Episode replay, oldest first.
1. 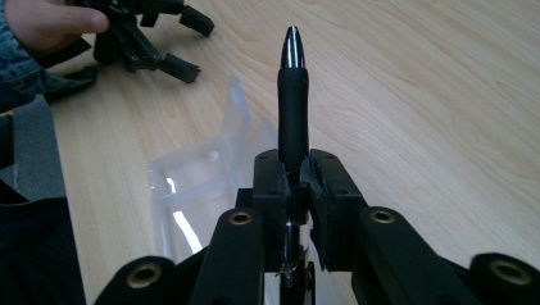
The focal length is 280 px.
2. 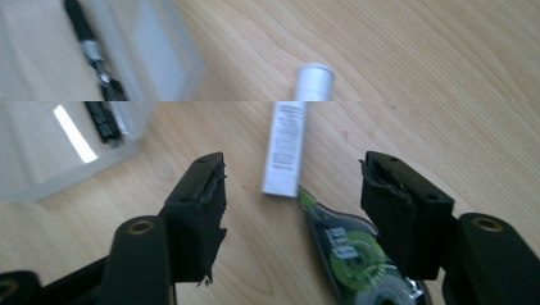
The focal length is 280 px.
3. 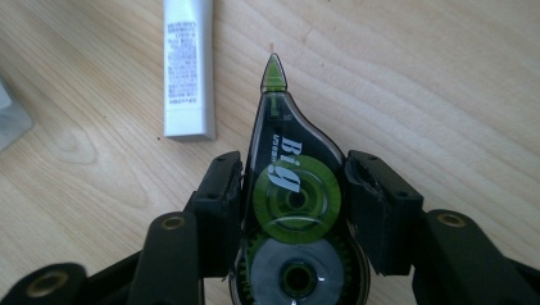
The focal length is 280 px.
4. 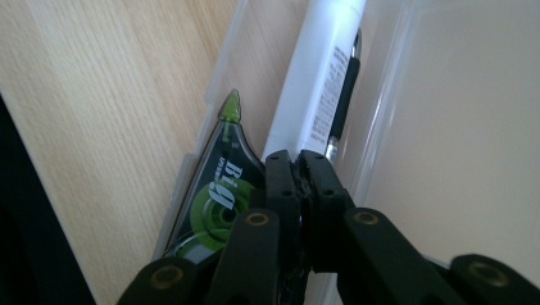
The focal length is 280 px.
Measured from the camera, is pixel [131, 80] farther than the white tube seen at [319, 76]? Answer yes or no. yes
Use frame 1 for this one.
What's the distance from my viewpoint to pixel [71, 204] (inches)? around 11 inches
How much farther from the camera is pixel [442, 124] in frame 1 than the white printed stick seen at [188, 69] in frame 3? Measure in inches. 5 inches
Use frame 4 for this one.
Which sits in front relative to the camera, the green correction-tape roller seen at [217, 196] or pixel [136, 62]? the green correction-tape roller seen at [217, 196]
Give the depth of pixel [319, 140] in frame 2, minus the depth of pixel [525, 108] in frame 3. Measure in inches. 2 inches
